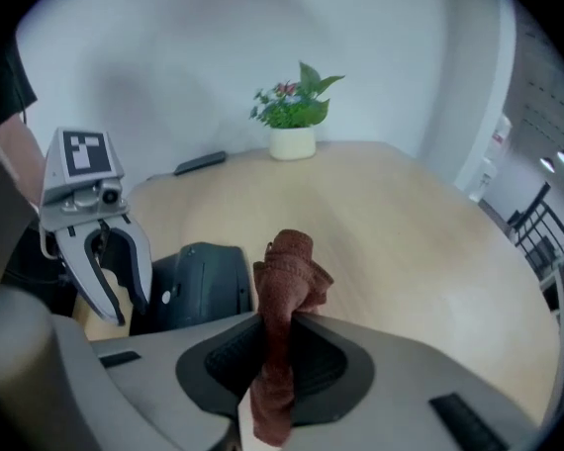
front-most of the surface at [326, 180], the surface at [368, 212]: the surface at [368, 212]
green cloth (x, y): not in frame
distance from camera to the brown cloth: 101 mm
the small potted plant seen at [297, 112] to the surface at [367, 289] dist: 357 mm
